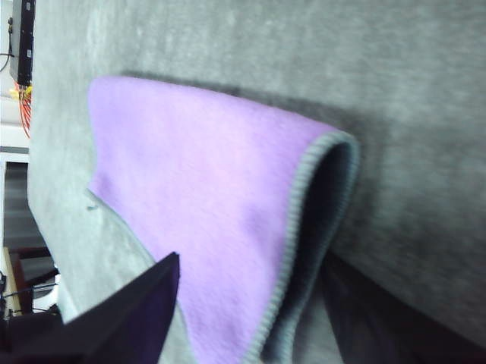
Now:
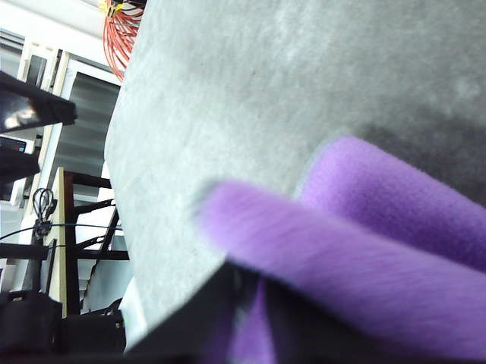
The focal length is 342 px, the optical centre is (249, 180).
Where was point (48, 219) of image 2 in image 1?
[3, 296]
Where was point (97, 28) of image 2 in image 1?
[16, 115]
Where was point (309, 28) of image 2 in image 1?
[98, 35]
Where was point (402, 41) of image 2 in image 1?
[123, 22]
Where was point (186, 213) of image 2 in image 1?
[73, 194]
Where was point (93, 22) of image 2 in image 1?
[12, 111]
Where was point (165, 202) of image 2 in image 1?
[63, 199]
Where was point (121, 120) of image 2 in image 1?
[33, 167]
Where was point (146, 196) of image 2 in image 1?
[54, 205]
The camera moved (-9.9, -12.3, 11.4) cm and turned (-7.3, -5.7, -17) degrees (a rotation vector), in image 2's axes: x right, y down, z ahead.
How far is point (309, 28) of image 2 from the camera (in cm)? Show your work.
Same point in image 1: (98, 35)
Lens distortion: small
Corrected for the turn = (98, 35) rotated by (7.3, 5.7, 17) degrees = (184, -49)
Parallax in x = 184 − 309 = -125 px
Pixels from centre = 184 − 249 = -65 px
Depth = (focal length × move right − pixels from centre × move ahead) / parallax = (342 × (-9.9) − (-65) × 11.4) / (-125) = (-3385.8 − (-741)) / (-125) = -2644.8 / (-125) = 21.2 cm
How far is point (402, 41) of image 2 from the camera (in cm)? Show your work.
Same point in image 1: (123, 22)
Lens distortion: small
Corrected for the turn = (123, 22) rotated by (7.3, 5.7, 17) degrees = (212, -57)
Parallax in x = 212 − 402 = -190 px
Pixels from centre = 212 − 249 = -37 px
Depth = (focal length × move right − pixels from centre × move ahead) / parallax = (342 × (-9.9) − (-37) × 11.4) / (-190) = (-3385.8 − (-421.8)) / (-190) = -2964 / (-190) = 15.6 cm
